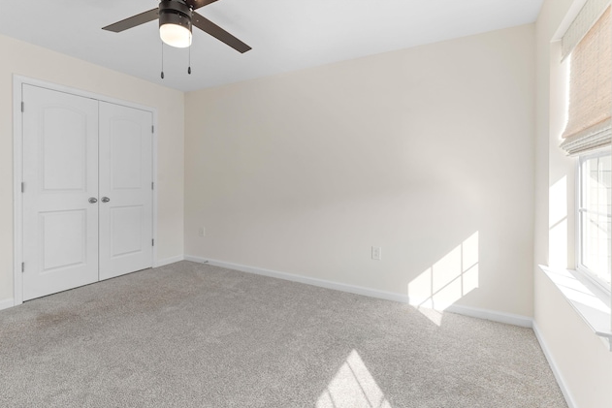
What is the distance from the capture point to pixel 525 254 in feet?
8.23

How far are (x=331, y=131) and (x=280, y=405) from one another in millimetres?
2564

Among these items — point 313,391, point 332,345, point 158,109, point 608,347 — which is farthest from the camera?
point 158,109

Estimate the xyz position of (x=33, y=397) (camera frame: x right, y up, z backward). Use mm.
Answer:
(-1423, -1013, -1598)

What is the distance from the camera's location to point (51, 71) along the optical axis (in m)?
3.10

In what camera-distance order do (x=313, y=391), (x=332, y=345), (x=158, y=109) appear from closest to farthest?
(x=313, y=391) → (x=332, y=345) → (x=158, y=109)

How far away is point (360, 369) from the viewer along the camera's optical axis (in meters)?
1.87

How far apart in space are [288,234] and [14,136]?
2805 millimetres

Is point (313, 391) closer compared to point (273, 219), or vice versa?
point (313, 391)

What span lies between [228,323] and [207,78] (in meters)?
2.90

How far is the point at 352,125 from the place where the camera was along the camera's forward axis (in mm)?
3204

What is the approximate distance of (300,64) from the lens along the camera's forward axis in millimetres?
3366

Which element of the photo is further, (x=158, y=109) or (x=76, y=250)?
(x=158, y=109)

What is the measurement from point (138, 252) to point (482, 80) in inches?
167

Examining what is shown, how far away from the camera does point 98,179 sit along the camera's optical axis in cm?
352

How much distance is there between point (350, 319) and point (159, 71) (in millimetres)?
3461

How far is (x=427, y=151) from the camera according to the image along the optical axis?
2.85 m

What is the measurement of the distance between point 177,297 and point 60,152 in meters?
1.93

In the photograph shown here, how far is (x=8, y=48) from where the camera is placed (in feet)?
9.18

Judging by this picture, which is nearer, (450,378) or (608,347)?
(608,347)

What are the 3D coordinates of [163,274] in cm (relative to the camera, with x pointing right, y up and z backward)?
(-178, -88, -383)

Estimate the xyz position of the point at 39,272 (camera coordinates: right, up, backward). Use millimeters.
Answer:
(-2670, -690, -3069)

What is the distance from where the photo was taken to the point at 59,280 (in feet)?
10.6
